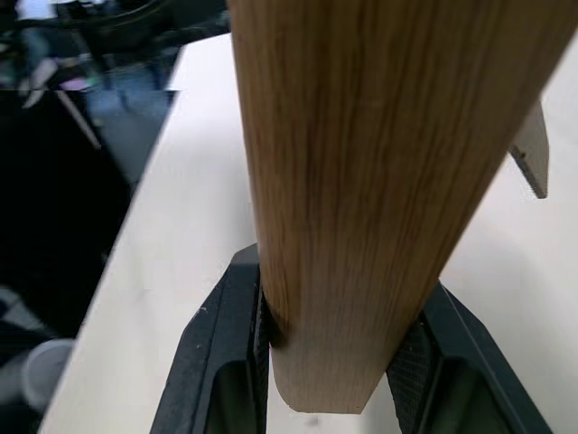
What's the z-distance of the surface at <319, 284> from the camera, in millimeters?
It's roughly 57 millimeters from the lens.
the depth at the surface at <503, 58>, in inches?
The surface at <503, 58> sits about 1.5 inches away.
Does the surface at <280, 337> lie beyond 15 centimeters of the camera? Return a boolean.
false
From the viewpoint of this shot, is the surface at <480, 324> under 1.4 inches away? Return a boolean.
false
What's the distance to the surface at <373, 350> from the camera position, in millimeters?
I'd estimate 70 millimeters.
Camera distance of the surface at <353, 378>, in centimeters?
Approximately 8.1 centimeters.
